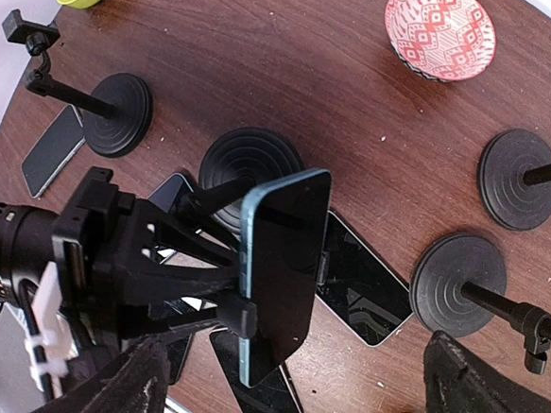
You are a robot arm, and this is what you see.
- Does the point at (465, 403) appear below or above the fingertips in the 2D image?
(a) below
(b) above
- (a) below
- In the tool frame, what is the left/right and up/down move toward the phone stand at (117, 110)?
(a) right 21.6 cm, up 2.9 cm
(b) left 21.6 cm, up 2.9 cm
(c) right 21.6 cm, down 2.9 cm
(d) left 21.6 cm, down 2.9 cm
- (b) left 21.6 cm, up 2.9 cm
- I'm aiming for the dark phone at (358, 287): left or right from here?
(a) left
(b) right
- (b) right
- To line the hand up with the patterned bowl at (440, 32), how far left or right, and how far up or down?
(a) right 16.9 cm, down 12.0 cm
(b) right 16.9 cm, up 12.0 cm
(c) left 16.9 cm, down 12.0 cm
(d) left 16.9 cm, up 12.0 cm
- (b) right 16.9 cm, up 12.0 cm
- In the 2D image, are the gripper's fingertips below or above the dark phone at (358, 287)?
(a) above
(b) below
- (b) below
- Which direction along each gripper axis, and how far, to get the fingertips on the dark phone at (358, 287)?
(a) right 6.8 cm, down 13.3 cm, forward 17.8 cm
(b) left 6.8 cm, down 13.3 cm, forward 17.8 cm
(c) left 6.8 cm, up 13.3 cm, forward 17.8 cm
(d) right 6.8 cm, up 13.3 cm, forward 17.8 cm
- (a) right 6.8 cm, down 13.3 cm, forward 17.8 cm
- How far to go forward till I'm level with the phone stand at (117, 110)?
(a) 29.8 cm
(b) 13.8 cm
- (a) 29.8 cm
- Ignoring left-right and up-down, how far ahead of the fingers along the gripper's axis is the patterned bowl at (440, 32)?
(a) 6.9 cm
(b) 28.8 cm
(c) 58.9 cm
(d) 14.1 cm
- (b) 28.8 cm
